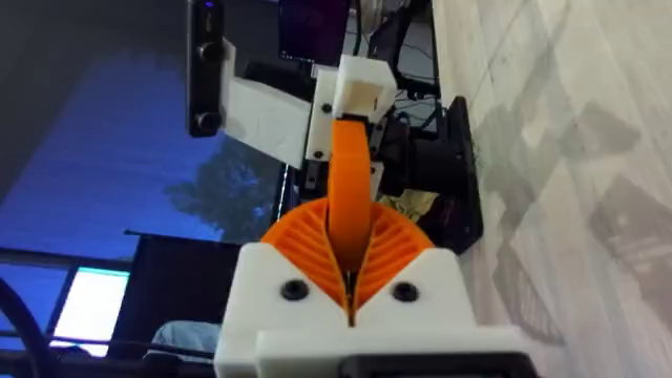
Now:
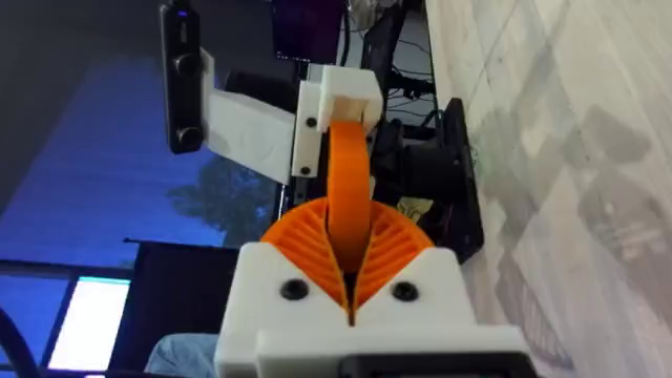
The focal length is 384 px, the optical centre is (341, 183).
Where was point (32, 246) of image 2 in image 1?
[31, 235]
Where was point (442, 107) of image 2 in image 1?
[446, 105]
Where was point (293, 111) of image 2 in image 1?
[308, 99]
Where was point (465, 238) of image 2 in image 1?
[465, 229]
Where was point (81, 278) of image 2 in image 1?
[80, 269]
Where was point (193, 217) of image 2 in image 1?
[193, 213]
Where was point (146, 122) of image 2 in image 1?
[149, 116]
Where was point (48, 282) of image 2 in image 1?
[48, 272]
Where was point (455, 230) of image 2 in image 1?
[455, 221]
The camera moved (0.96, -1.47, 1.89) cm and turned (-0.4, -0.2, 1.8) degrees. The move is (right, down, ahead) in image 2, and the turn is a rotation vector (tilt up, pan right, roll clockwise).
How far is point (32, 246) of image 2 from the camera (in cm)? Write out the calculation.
Match in image 1: (31, 235)
Lens distortion: small
With the camera's turn undone = (31, 235) rotated by (0.4, 0.2, -1.8) degrees = (35, 242)
Parallax in y = 242 - 246 = -4 px, too small to triangulate
Estimated depth ≈ 214.8 cm
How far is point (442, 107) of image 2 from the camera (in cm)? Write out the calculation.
Match in image 1: (446, 105)
Lens distortion: small
With the camera's turn undone = (446, 105) rotated by (0.4, 0.2, -1.8) degrees = (445, 99)
Parallax in y = 99 - 107 = -8 px, too small to triangulate
Estimated depth ≈ 55.0 cm
